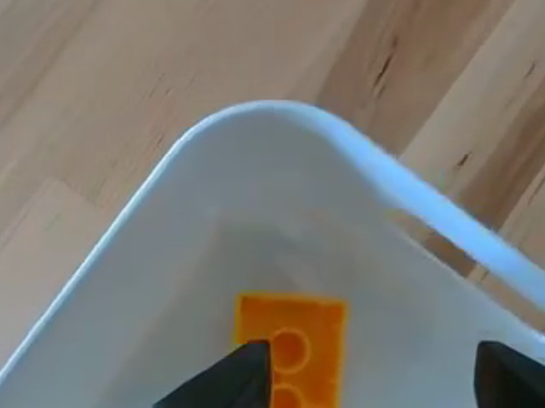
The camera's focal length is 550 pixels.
Going sideways, which direction moves the gripper toward the white tray at <258, 210>: right or left?

Left.

Going sideways, which direction moves the gripper away from the orange block at <297, 320>: right or left?

Right.

After a forward step of 8 inches, would the gripper's fingertips sit beyond the white tray at <258, 210>? Reply YES or NO.

YES.

